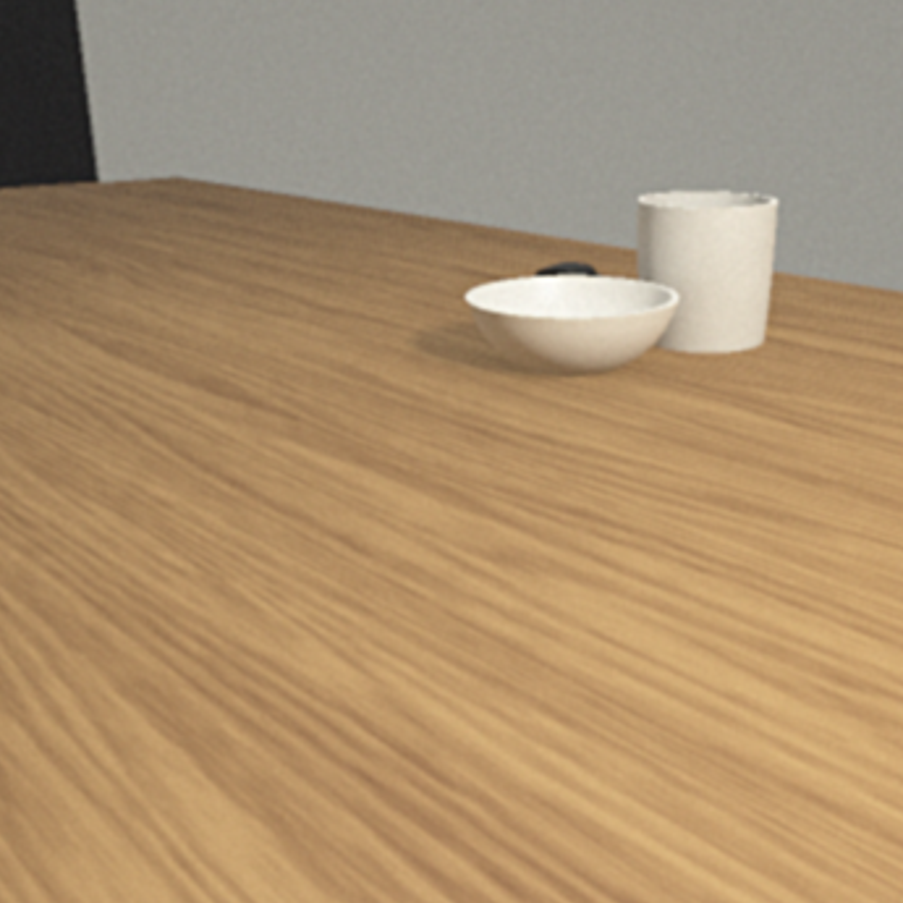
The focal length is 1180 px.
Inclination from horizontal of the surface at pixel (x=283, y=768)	0 degrees
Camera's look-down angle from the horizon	18 degrees
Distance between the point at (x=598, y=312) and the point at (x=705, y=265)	7.1 cm
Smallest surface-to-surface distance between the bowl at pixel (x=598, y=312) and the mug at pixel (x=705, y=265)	0.7 cm
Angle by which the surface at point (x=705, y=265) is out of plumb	2 degrees
